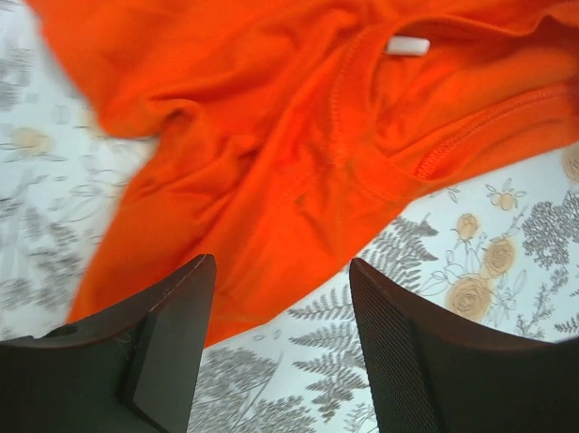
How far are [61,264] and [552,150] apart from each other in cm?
34.0

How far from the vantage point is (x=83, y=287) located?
20.0 centimetres

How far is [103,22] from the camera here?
184 millimetres

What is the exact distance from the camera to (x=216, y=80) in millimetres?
198

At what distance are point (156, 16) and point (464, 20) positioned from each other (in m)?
0.18

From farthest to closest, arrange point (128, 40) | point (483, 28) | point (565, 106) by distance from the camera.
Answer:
1. point (565, 106)
2. point (483, 28)
3. point (128, 40)

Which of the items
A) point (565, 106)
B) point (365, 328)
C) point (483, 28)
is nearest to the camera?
point (365, 328)

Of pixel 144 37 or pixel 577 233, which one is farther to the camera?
pixel 577 233

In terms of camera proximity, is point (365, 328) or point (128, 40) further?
point (128, 40)

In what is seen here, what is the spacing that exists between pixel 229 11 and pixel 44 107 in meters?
0.11

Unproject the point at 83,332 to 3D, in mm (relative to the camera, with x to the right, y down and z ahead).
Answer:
(-41, 23, 71)

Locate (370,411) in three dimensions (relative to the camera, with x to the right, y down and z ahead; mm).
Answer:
(59, 143, 266)

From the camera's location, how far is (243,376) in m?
0.24

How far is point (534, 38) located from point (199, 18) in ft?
0.67

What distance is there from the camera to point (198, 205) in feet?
0.68

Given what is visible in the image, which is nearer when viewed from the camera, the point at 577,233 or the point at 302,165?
the point at 302,165

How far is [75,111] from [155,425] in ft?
0.58

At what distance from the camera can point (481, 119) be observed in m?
0.24

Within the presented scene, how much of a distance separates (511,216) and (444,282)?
0.243 ft

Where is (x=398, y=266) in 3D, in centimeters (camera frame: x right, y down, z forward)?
(7.6, 3.5, 25.9)

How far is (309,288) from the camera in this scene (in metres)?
0.23

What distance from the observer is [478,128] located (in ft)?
0.81

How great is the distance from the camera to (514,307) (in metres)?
0.29
